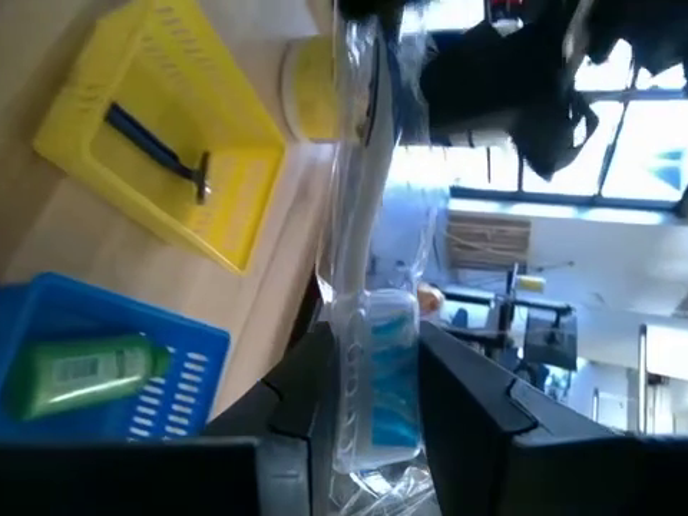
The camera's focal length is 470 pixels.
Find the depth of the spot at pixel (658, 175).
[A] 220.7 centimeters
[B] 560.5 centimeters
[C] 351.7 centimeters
[C] 351.7 centimeters
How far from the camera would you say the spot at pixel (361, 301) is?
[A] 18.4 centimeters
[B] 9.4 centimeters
[B] 9.4 centimeters
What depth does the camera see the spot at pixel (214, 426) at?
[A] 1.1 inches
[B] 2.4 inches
[B] 2.4 inches
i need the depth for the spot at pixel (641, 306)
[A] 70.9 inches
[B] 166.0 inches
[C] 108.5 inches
[B] 166.0 inches
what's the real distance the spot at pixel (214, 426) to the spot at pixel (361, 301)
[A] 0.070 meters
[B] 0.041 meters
[B] 0.041 meters
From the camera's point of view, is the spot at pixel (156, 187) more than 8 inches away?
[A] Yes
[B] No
[A] Yes
